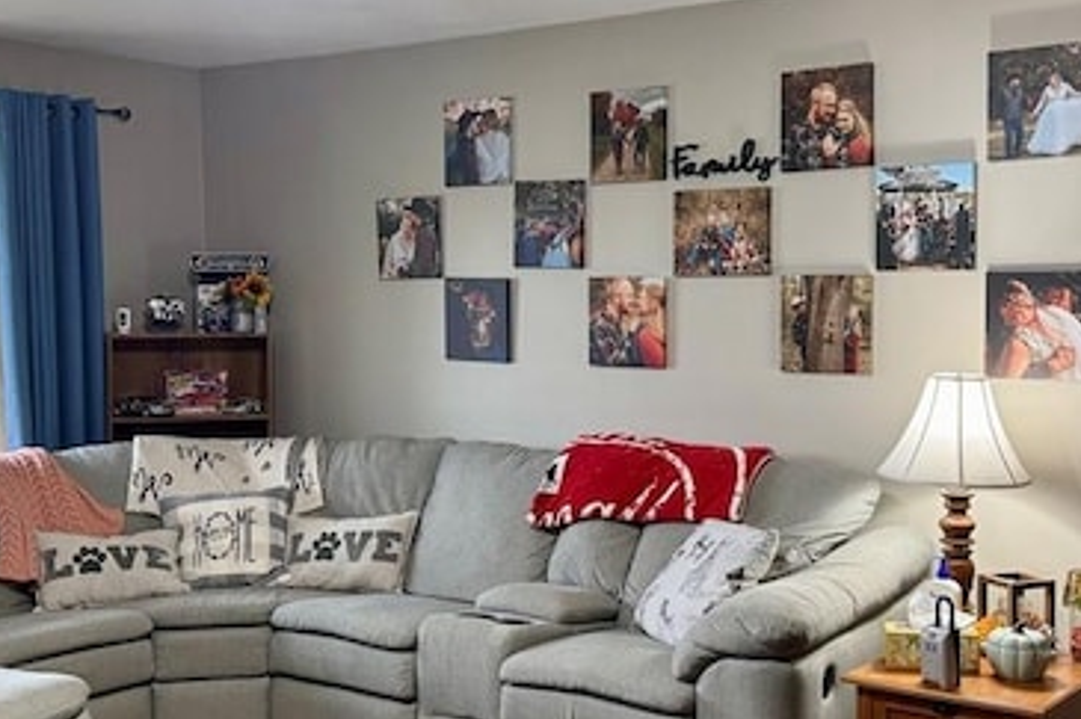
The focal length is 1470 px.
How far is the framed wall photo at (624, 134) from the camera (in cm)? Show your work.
Edge pixels: (629, 88), (629, 183)
Real size ≈ 31.1 cm
Apparent size = 183 − 88 = 95 px
Depth = focal length × real size ÷ apparent size = 1470 × 31.1 ÷ 95 = 481.2 cm
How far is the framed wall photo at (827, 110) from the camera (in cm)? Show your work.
Edge pixels: (827, 66), (827, 170)
Real size ≈ 31.3 cm
Apparent size = 170 − 66 = 104 px
Depth = focal length × real size ÷ apparent size = 1470 × 31.3 ÷ 104 = 442.4 cm
